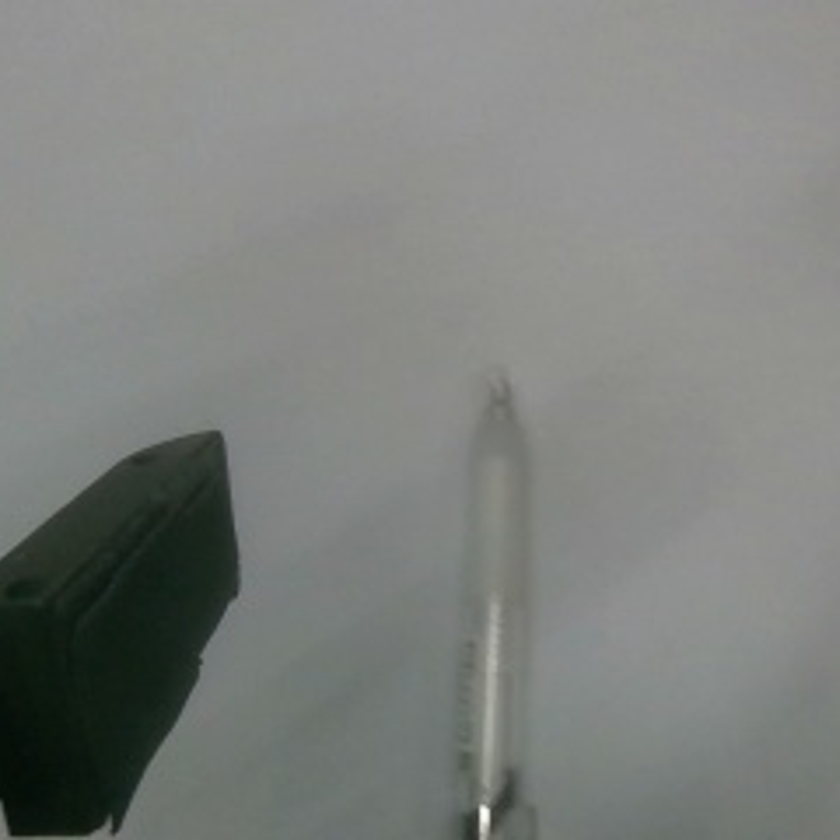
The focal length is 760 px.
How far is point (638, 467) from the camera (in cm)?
17.4
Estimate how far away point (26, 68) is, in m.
0.218
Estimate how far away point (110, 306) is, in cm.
18.3
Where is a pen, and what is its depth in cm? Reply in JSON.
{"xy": [495, 642], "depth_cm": 15.3}
